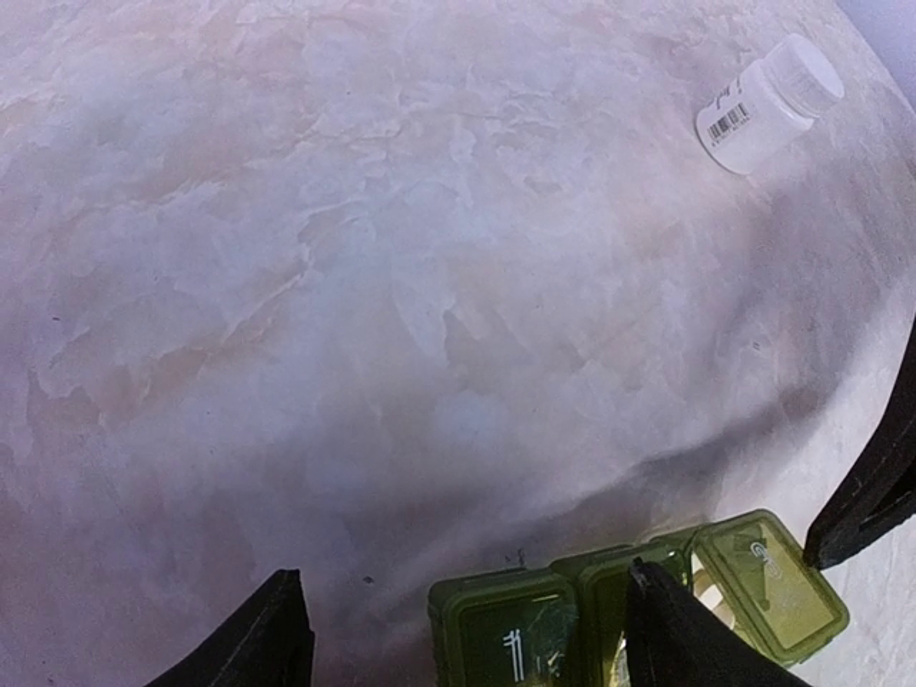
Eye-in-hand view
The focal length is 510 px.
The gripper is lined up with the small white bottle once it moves 11.2 centimetres to the right and 10.8 centimetres up.
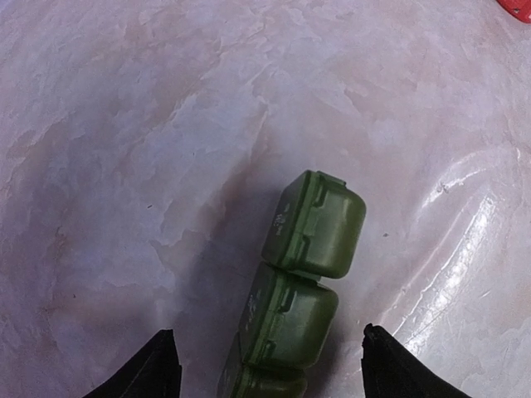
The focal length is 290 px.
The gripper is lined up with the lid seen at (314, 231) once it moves 1.3 centimetres to the right and 4.2 centimetres up.
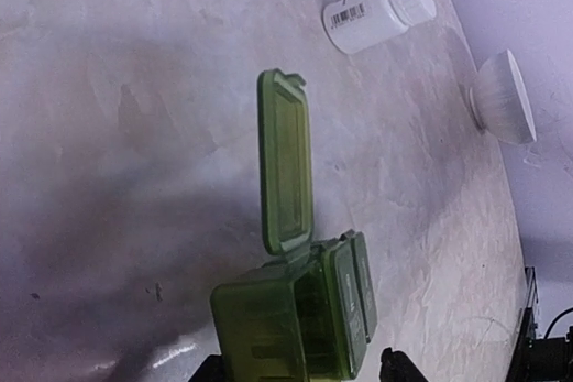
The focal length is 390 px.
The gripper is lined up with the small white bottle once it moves 3.8 centimetres to the right and 8.0 centimetres up.
